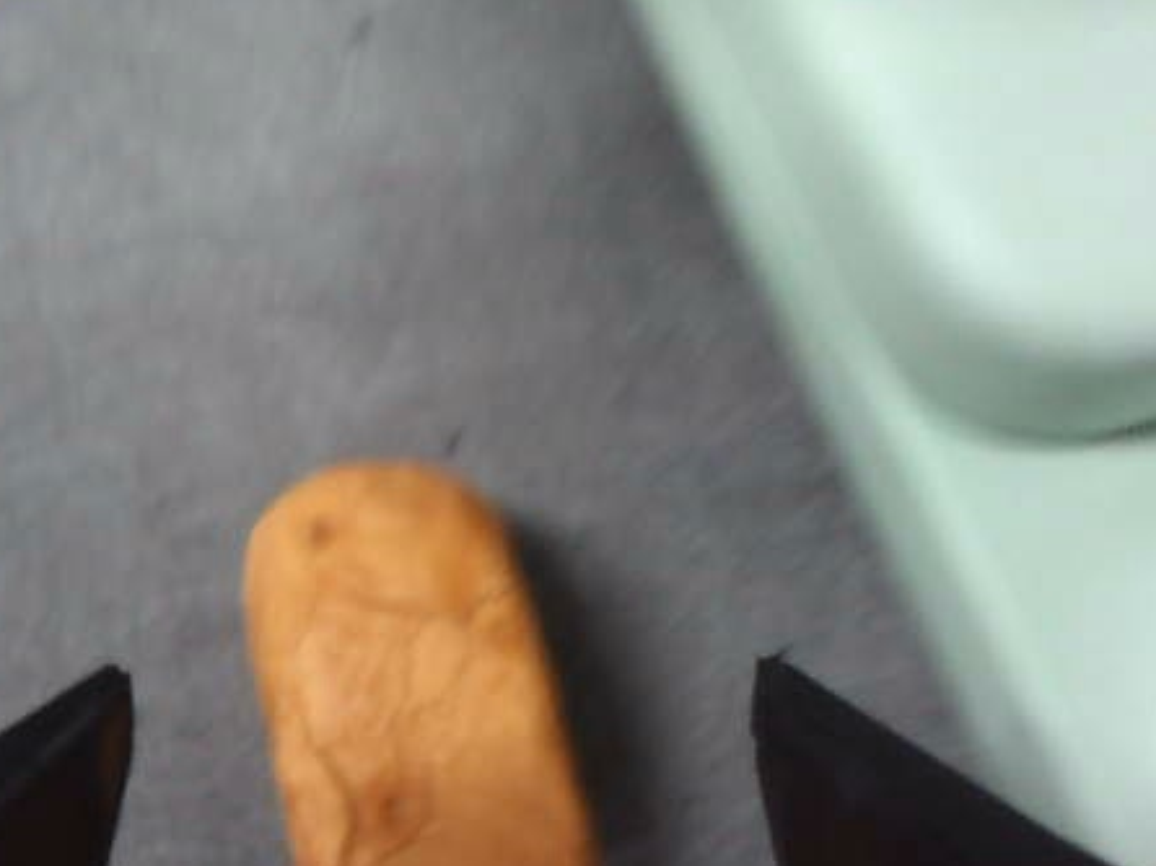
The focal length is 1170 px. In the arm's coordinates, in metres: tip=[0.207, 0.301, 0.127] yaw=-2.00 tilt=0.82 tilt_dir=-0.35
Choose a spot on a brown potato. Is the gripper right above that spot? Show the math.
Brown potato: pixel (447, 859)
Spot straight below the gripper: (471, 774)
Error right in the image: about -0.003 m
Error up in the image: about -0.011 m
Image right, in the arm's axes = (cos(yaw), sin(yaw)) = (cos(-2.00), sin(-2.00)) = (-0.416, -0.909)
Image up, in the arm's axes = (-sin(yaw), cos(yaw)) = (0.909, -0.416)
Move = error right * image right + error up * image up = -0.003 * (-0.416, -0.909) + (-0.011) * (0.909, -0.416) = (-0.009, 0.007) m
Goal = tip + move = (0.207, 0.301) + (-0.009, 0.007) = (0.198, 0.308) m
Length of the move = sqrt((-0.009)^2 + 0.007^2) = 0.011 m
Lined up (within 0.02 m)? 0.011 < 0.02, so yes
